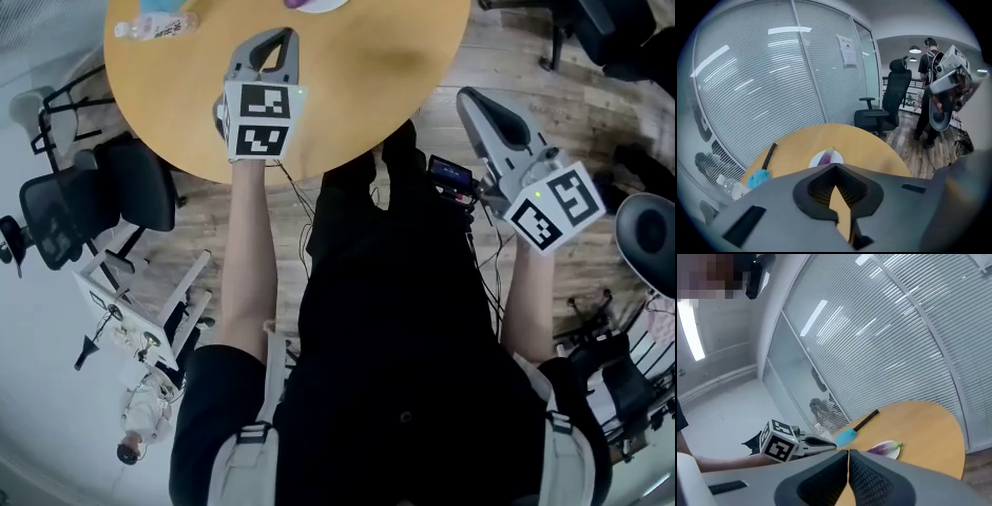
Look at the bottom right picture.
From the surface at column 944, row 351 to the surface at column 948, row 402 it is 36.1cm.
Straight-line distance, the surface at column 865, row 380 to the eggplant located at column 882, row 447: 66.1cm.
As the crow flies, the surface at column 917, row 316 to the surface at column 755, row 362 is 325.2cm.
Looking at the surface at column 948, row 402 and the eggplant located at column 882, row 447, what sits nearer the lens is the eggplant located at column 882, row 447.
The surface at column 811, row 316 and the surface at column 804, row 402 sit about 125.5cm from each other.
